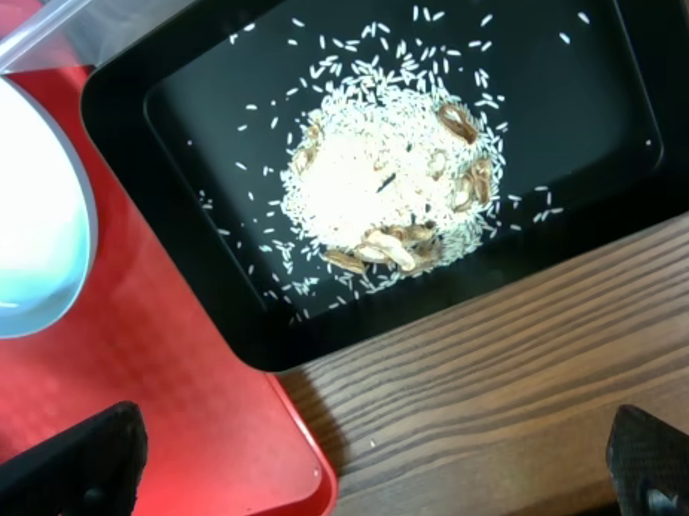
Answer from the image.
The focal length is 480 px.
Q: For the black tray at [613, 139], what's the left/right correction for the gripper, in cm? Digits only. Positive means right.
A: +12.3
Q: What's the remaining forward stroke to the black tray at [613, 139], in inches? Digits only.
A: 7.1
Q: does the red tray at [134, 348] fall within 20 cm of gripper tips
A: No.
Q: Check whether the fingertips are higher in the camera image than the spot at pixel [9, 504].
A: Yes.
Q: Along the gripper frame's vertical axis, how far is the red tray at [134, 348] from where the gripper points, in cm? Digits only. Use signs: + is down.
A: +13.2
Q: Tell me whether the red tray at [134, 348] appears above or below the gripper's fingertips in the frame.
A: Above.
